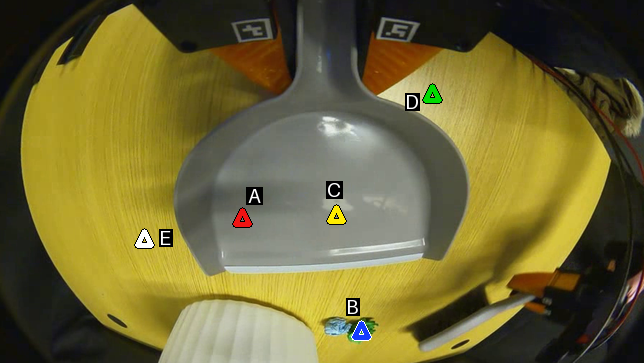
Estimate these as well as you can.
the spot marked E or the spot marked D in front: spot marked D
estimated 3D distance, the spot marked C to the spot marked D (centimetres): 12.2
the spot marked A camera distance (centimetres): 16.2
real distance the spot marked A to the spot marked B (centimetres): 20.2
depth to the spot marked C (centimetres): 16.8
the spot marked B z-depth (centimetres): 21.3
